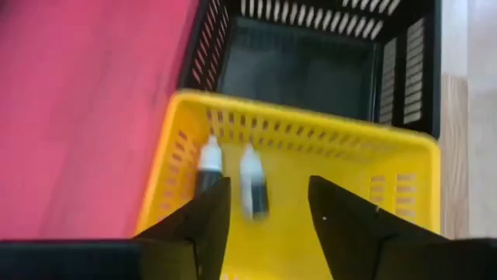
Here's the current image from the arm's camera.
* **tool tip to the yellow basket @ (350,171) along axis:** 7.1 centimetres
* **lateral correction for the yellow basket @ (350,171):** Right
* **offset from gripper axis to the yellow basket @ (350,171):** 6.4 centimetres right, 2.8 centimetres down
